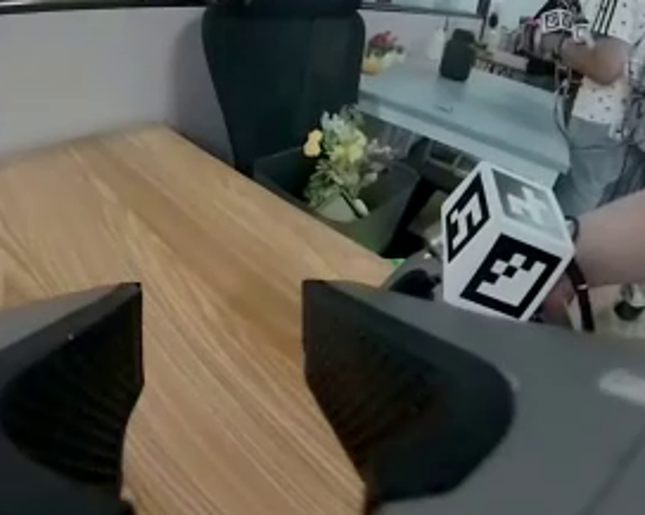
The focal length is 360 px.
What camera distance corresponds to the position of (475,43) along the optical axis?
1.38 metres

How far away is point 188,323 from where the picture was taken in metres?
0.35

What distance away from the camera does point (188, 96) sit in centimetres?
70.1

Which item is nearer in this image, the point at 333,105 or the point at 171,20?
the point at 171,20

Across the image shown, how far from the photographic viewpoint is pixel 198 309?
36.8 cm

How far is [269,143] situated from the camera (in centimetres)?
77.7

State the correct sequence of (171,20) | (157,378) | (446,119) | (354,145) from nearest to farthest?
(157,378), (171,20), (354,145), (446,119)

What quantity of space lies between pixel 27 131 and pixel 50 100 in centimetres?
7.1

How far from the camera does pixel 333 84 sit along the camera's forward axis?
0.87 metres

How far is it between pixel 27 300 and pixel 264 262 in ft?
0.88

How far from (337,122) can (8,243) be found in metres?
0.77

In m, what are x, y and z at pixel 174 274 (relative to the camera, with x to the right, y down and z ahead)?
(-0.161, 0.026, 0.390)

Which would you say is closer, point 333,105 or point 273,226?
point 273,226

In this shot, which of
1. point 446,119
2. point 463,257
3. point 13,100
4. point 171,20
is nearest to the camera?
point 463,257

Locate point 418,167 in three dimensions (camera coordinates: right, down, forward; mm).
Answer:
(269, -232, 981)

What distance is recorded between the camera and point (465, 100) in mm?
1213

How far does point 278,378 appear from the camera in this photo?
0.34m

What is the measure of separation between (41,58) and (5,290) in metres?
0.39

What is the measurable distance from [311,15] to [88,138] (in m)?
0.58

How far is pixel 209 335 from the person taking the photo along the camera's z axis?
0.35 metres

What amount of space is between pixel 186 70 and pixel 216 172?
298 millimetres

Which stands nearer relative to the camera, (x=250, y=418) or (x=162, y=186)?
(x=250, y=418)

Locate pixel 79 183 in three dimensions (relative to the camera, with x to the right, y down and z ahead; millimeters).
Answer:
(-357, -87, 448)
